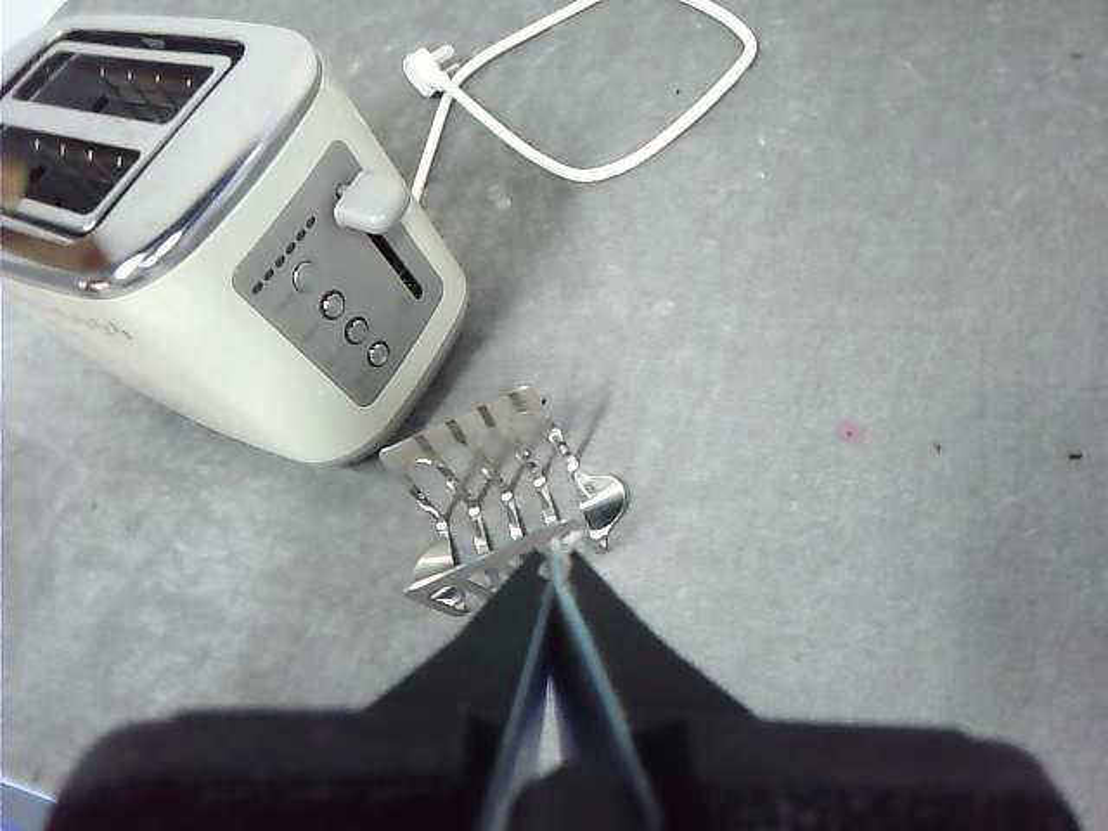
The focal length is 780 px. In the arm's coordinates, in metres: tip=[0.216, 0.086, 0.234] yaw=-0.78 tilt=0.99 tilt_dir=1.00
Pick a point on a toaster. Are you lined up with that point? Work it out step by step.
Toaster: pixel (193, 227)
Spot straight below the gripper: (734, 778)
Error right in the image ≈ -0.163 m
Error up in the image ≈ 0.172 m
Image right, in the arm's axes = (cos(yaw), sin(yaw)) = (cos(-0.78), sin(-0.78)) = (0.711, -0.703)
Image up, in the arm's axes = (-sin(yaw), cos(yaw)) = (0.703, 0.711)
Move = error right × image right + error up × image up = -0.163 × (0.711, -0.703) + 0.172 × (0.703, 0.711) = (0.005, 0.237) m
Target = tip + move = (0.216, 0.086) + (0.005, 0.237) = (0.221, 0.323) m
Distance to move = √(0.005² + 0.237²) = 0.237 m
Lined up (within 0.02 m)? 0.237 ≥ 0.02, so no
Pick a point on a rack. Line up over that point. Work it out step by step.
Rack: pixel (511, 494)
Spot straight below the gripper: (734, 778)
Error right in the image ≈ -0.098 m
Error up in the image ≈ 0.136 m
Image right, in the arm's axes = (cos(yaw), sin(yaw)) = (cos(-0.78), sin(-0.78)) = (0.711, -0.703)
Image up, in the arm's axes = (-sin(yaw), cos(yaw)) = (0.703, 0.711)
Move = error right × image right + error up × image up = -0.098 × (0.711, -0.703) + 0.136 × (0.703, 0.711) = (0.026, 0.166) m
Target = tip + move = (0.216, 0.086) + (0.026, 0.166) = (0.242, 0.252) m
Distance to move = √(0.026² + 0.166²) = 0.168 m
Lined up already (within 0.02 m)? 0.168 ≥ 0.02, so no
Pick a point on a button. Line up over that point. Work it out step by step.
Button: pixel (333, 305)
Spot straight below the gripper: (734, 778)
Error right in the image ≈ -0.150 m
Error up in the image ≈ 0.190 m
Image right, in the arm's axes = (cos(yaw), sin(yaw)) = (cos(-0.78), sin(-0.78)) = (0.711, -0.703)
Image up, in the arm's axes = (-sin(yaw), cos(yaw)) = (0.703, 0.711)
Move = error right × image right + error up × image up = -0.150 × (0.711, -0.703) + 0.190 × (0.703, 0.711) = (0.027, 0.241) m
Target = tip + move = (0.216, 0.086) + (0.027, 0.241) = (0.243, 0.327) m
Distance to move = √(0.027² + 0.241²) = 0.243 m
Lined up already (within 0.02 m)? 0.243 ≥ 0.02, so no
